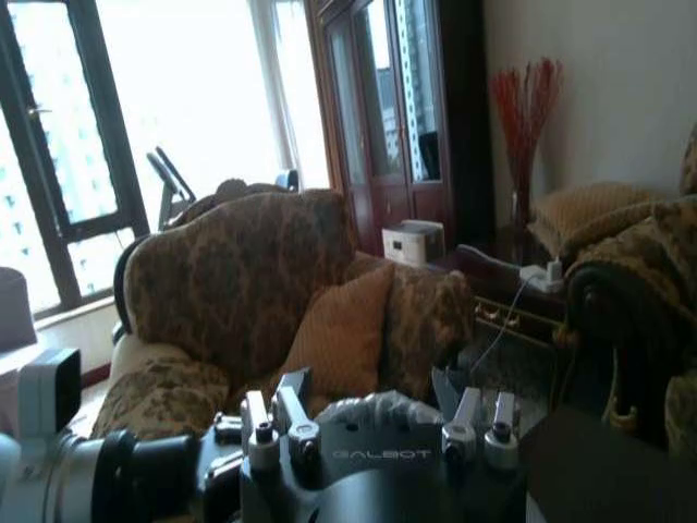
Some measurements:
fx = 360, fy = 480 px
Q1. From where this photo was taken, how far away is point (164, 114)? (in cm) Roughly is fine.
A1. 330 cm

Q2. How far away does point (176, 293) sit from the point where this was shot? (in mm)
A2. 1365 mm

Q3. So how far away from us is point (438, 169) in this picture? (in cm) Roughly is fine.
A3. 256 cm

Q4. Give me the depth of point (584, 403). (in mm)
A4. 1487 mm

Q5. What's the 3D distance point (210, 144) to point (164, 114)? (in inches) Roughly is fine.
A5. 17 in

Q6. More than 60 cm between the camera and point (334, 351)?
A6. yes

